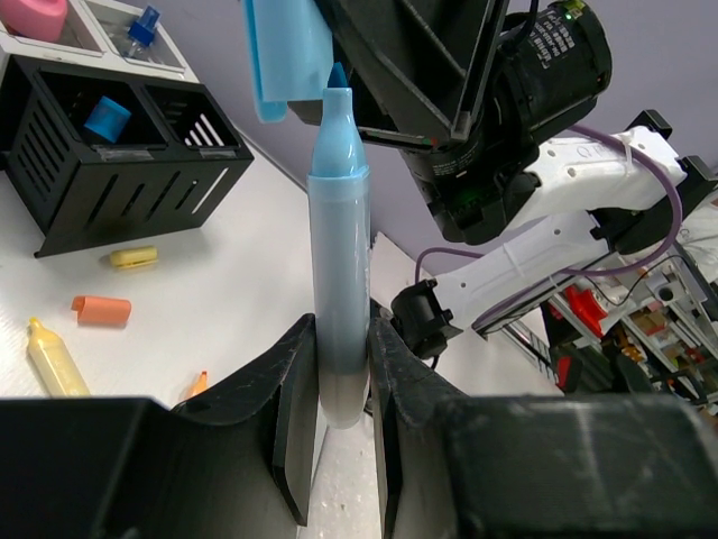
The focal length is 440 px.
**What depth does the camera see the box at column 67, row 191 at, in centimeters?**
34.4 centimeters

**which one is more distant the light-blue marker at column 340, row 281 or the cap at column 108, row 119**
the cap

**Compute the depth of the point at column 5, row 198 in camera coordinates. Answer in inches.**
15.7 inches

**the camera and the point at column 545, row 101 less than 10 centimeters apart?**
no

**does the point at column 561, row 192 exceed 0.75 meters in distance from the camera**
no

